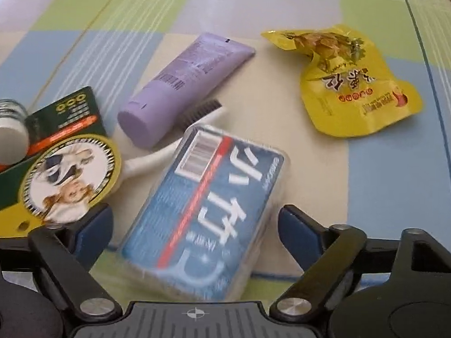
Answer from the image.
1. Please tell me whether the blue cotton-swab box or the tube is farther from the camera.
The tube.
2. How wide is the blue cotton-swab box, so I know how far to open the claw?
53 mm.
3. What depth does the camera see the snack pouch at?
202 mm.
